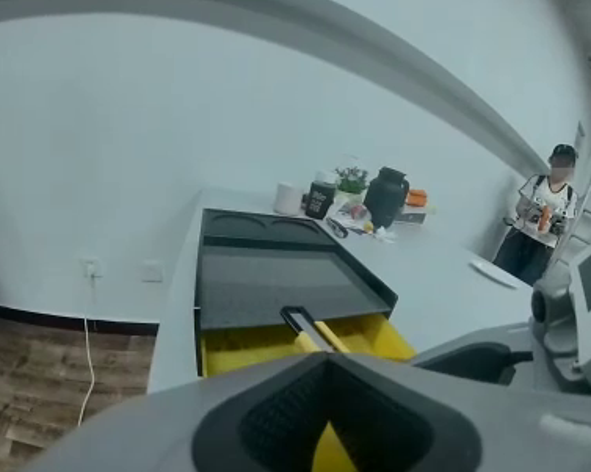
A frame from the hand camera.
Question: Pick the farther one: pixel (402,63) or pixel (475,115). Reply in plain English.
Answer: Comparing pixel (475,115) and pixel (402,63), the more distant object is pixel (475,115).

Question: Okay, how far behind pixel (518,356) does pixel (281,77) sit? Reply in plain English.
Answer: Relative to the camera, pixel (281,77) is deeper than pixel (518,356) by 73.1cm.

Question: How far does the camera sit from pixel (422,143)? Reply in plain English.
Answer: The range from the camera to pixel (422,143) is 109.5cm.

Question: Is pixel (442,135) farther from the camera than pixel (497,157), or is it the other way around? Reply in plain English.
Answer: Between pixel (497,157) and pixel (442,135), the one that lies farther from the camera is pixel (497,157).

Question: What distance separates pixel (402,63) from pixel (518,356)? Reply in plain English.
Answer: Between pixel (402,63) and pixel (518,356), the distance is 125.6cm.

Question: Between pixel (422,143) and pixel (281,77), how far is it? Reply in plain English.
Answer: Pixel (281,77) and pixel (422,143) are 78.9cm apart.

